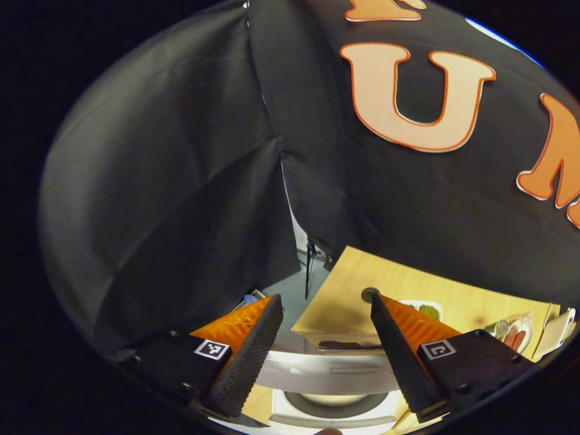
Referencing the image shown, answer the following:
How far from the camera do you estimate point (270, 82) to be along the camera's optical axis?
0.490 m

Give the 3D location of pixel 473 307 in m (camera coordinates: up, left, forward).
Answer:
(-0.324, -0.546, 0.326)

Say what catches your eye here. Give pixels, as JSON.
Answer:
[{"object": "cooker", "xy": [331, 377]}]

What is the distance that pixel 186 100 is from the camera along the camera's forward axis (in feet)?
1.170

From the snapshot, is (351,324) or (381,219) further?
(381,219)

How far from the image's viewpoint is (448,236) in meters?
0.403

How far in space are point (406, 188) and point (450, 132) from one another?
21.4cm

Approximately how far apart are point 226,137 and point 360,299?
25.02 inches

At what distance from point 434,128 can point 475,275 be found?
1.763ft

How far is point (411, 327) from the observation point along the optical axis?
79 mm

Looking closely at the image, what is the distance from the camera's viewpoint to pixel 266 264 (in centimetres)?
102.3

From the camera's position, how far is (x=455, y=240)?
389 millimetres

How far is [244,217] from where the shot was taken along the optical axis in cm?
72.5

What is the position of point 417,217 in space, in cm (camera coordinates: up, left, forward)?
(0.0, -35.5, 45.9)

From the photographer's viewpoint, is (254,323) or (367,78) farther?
(367,78)

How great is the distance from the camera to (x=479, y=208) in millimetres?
288

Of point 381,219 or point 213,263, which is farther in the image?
point 213,263

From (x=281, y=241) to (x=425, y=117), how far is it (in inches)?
36.59
